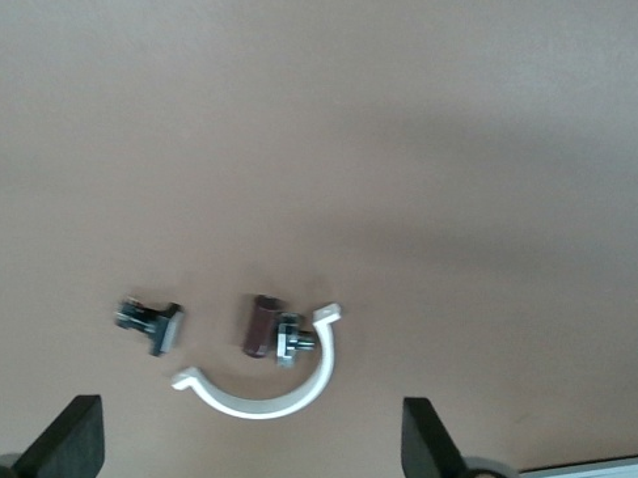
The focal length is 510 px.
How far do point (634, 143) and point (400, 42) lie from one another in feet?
0.819

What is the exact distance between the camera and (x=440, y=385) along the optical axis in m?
0.589

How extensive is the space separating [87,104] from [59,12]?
0.266ft

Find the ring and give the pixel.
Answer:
(262, 410)

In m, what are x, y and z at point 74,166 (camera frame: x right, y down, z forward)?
(-0.239, -0.070, 0.478)

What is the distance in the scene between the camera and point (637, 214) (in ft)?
1.742

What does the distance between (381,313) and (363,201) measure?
128mm

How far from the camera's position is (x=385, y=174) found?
1.642ft

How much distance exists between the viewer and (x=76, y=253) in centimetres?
50.9

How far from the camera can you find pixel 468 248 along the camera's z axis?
53.2 centimetres

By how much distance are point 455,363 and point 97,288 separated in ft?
1.312

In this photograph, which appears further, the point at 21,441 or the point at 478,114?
the point at 21,441

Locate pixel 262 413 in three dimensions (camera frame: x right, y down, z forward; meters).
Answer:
(-0.064, 0.196, 0.569)

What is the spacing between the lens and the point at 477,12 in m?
0.455

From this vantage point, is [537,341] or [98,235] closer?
[98,235]

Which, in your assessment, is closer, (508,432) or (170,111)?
(170,111)

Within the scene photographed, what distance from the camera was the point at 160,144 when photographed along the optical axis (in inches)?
18.76

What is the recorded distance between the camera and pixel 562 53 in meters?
0.472
